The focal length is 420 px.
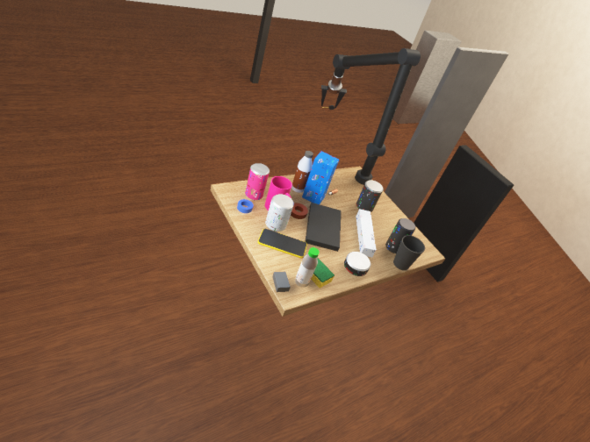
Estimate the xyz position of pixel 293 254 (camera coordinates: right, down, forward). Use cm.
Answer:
(-0.3, 10.9, 136.0)

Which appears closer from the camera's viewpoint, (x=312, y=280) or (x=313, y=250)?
(x=313, y=250)

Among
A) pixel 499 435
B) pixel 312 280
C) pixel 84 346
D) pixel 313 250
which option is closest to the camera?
pixel 313 250

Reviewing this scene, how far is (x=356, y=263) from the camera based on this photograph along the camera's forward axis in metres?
1.361

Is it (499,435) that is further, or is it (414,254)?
(499,435)

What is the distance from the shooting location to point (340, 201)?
1.647 m

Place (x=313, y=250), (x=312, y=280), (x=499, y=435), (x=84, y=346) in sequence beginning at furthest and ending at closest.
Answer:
(x=499, y=435)
(x=84, y=346)
(x=312, y=280)
(x=313, y=250)

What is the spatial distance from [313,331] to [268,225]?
905 millimetres

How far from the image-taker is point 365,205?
63.34 inches

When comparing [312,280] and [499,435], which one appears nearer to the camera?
[312,280]

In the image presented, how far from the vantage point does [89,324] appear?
6.145ft

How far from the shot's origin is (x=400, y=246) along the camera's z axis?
1.402 metres

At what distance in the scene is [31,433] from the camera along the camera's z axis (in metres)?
1.526

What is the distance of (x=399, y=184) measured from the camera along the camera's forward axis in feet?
8.729

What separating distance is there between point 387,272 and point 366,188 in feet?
1.110

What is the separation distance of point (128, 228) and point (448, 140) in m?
1.952

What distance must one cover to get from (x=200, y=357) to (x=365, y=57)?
4.737 feet

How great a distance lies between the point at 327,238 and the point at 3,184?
6.303 ft

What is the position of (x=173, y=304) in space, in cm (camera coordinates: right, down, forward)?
(-58.1, 40.2, 204.3)

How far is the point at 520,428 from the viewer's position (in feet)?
6.556

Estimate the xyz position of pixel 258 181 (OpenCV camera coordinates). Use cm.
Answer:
(-12.5, -13.5, 146.1)

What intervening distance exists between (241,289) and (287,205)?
37.96 inches

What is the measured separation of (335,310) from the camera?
2.258 m
